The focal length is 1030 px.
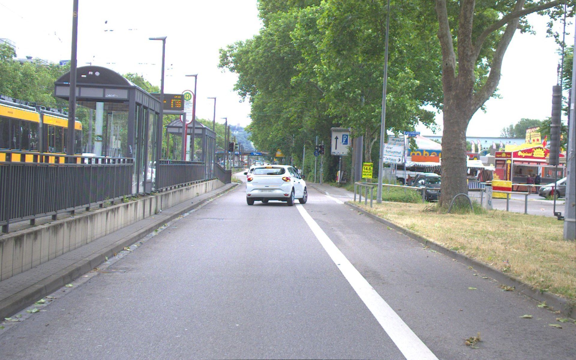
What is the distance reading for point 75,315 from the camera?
398 inches

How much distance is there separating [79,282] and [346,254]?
576 centimetres

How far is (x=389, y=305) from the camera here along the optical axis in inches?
442

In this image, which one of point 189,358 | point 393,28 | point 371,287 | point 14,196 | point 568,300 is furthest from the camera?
point 393,28

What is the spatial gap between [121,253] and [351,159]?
59960mm

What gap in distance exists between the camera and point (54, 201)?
1424 centimetres

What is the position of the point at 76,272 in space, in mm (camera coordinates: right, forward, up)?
(-2622, 12884, -1197)

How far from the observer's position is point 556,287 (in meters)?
11.9

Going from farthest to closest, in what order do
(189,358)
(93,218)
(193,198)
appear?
1. (193,198)
2. (93,218)
3. (189,358)

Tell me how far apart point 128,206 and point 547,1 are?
25.0 m

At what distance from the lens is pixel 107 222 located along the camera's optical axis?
1794 centimetres

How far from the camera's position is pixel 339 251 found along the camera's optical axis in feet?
59.6

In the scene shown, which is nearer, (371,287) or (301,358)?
(301,358)

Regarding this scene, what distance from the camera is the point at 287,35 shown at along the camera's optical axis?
68850mm

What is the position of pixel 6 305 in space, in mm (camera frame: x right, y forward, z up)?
(-2698, 9919, -1235)

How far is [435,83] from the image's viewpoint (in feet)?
192

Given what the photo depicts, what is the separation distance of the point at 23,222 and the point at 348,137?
62670mm

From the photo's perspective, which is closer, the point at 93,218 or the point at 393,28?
the point at 93,218

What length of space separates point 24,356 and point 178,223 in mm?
17174

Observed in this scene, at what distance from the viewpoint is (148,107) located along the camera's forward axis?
24.6m

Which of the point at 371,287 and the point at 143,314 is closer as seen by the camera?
the point at 143,314

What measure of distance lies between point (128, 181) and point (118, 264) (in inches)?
242

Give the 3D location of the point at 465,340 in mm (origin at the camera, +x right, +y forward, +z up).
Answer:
(1580, 9076, -1437)
